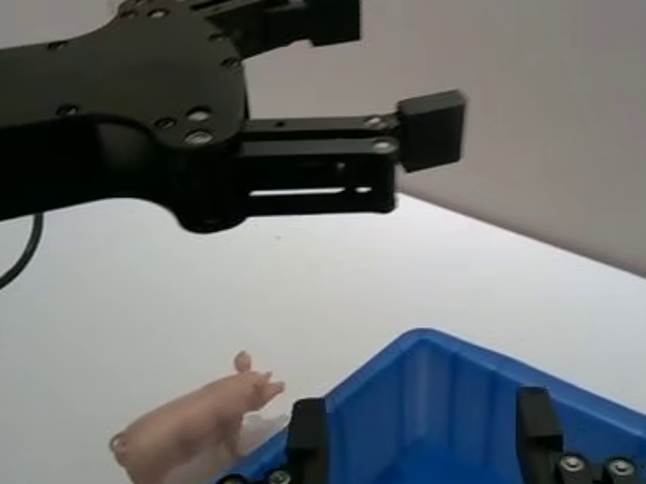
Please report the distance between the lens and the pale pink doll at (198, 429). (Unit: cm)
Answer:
34.8 centimeters
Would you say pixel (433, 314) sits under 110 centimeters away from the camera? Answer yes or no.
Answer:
Yes
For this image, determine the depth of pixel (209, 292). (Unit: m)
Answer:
0.529 meters
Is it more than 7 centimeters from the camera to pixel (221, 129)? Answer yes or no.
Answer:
Yes
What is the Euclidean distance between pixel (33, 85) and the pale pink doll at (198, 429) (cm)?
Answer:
21.8 centimeters
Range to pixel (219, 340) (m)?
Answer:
0.479 meters
